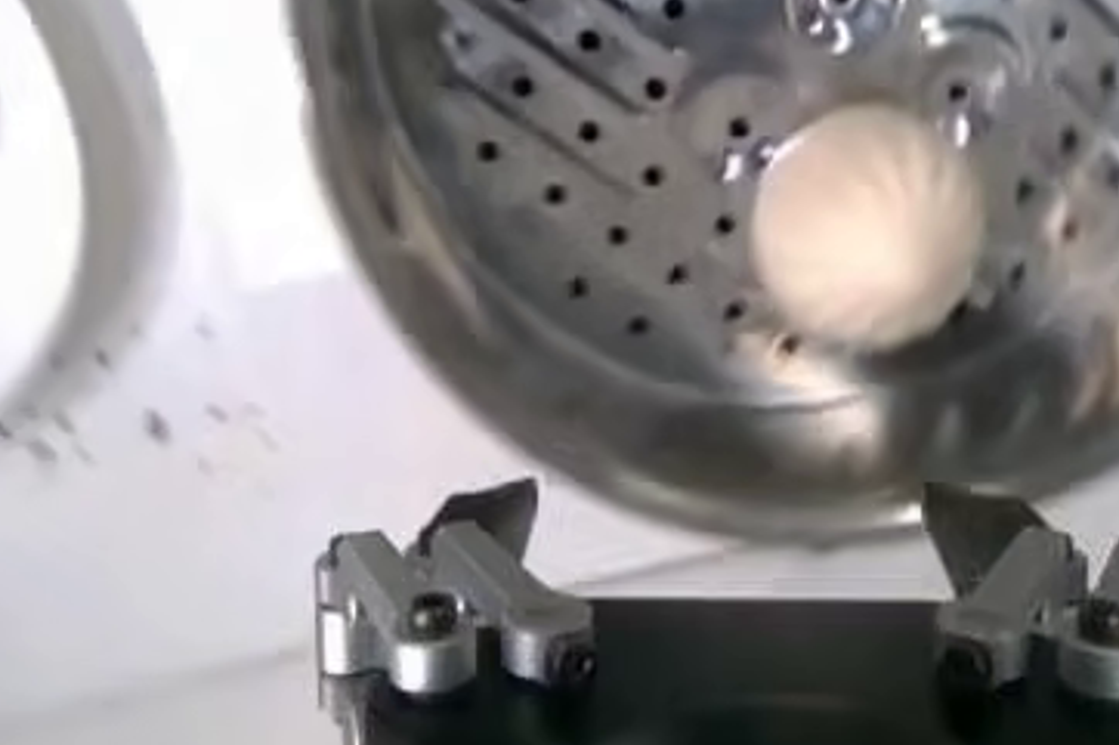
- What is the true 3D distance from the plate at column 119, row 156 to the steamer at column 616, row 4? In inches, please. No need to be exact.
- 10 in.
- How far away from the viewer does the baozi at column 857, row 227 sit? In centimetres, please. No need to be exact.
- 31 cm.
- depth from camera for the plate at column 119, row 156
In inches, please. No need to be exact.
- 17 in.
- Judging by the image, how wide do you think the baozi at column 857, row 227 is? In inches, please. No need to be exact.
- 3 in.
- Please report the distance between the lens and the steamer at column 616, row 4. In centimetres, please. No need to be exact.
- 31 cm.
